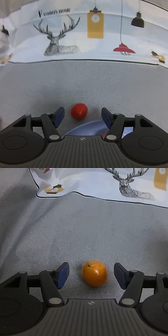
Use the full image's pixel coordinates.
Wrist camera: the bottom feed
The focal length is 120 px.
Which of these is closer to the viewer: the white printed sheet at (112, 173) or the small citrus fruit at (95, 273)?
small citrus fruit
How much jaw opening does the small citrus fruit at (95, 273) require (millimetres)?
32
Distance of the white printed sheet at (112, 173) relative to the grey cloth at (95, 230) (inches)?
10.7
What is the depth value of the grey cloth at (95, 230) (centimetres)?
24.6
